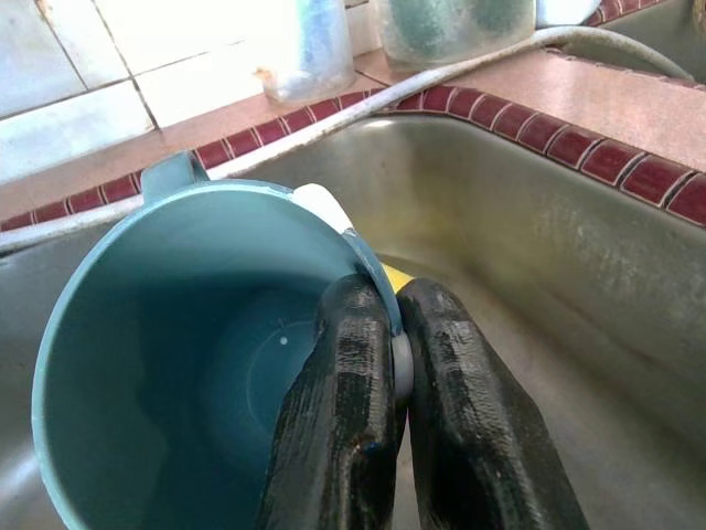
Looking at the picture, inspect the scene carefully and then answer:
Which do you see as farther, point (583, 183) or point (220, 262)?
point (583, 183)

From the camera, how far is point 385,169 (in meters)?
0.290

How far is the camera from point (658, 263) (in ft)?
0.585

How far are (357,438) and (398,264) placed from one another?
0.279 metres

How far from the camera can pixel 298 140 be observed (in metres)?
0.259

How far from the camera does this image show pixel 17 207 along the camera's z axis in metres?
0.253

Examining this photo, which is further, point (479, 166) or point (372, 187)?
point (372, 187)

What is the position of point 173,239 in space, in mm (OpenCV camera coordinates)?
(-37, -5, 90)

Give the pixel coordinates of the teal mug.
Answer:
(177, 364)

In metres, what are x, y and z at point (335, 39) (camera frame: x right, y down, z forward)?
(-0.012, -0.136, 0.269)

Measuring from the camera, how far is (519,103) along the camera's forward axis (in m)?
0.225

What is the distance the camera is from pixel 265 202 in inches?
3.23

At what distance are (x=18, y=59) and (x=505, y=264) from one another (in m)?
0.317

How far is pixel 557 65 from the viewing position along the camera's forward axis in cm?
24.8

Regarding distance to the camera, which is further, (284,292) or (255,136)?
(255,136)

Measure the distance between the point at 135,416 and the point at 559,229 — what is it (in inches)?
7.93

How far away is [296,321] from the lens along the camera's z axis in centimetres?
13.6

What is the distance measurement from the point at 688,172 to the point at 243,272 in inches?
6.35
